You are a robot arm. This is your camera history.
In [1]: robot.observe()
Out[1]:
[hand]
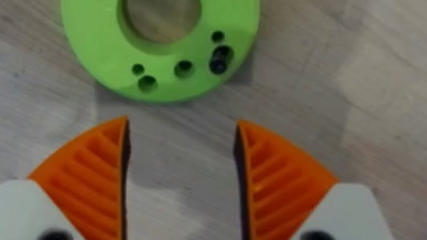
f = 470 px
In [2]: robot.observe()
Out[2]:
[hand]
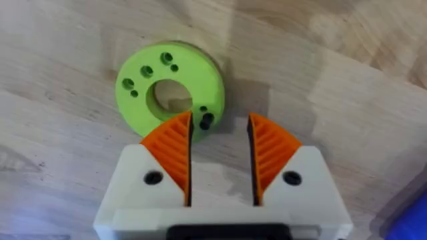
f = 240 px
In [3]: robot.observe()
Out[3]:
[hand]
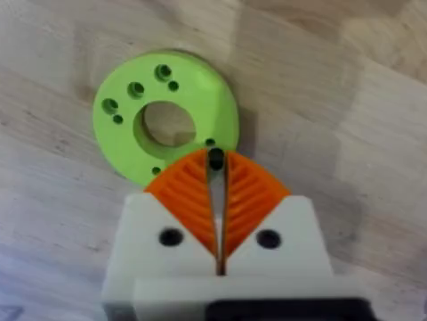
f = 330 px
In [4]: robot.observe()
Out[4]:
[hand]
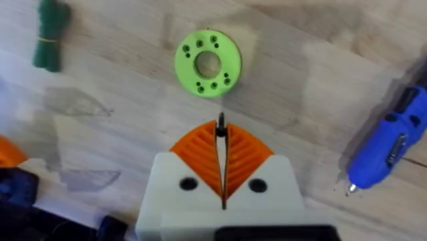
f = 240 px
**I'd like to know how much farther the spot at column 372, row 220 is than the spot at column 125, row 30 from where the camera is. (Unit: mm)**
85mm

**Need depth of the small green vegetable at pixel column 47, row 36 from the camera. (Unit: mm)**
329mm

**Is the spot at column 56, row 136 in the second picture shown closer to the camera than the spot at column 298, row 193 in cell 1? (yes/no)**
no

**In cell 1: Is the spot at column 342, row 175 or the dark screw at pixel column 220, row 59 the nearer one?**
the dark screw at pixel column 220, row 59

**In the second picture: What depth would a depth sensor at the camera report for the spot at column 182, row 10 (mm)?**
194mm

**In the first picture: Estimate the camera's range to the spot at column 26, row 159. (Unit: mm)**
262mm

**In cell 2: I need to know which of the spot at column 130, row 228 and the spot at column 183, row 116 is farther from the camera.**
the spot at column 183, row 116

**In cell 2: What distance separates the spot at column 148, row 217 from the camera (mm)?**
108mm

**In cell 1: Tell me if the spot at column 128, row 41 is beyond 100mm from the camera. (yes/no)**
yes

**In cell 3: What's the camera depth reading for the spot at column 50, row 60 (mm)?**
205mm

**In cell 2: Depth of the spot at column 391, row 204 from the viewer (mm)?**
262mm

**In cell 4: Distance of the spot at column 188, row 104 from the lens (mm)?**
371mm

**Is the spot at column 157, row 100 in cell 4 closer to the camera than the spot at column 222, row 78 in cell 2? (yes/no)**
no

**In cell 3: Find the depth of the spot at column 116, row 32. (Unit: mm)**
197mm

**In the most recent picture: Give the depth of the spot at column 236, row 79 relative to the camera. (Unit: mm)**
332mm

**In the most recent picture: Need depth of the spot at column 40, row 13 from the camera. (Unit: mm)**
316mm

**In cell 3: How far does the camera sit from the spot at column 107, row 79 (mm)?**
189mm

